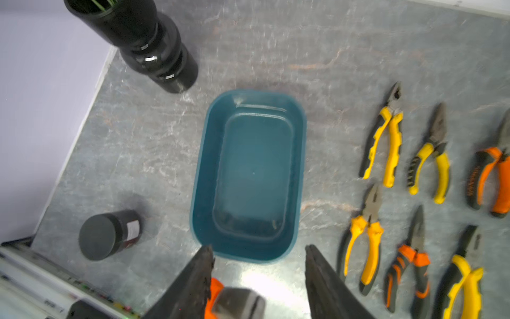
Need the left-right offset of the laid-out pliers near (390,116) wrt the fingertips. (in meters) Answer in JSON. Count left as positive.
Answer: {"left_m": -0.232}
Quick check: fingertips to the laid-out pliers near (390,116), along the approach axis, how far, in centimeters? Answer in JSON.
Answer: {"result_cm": 24.7}
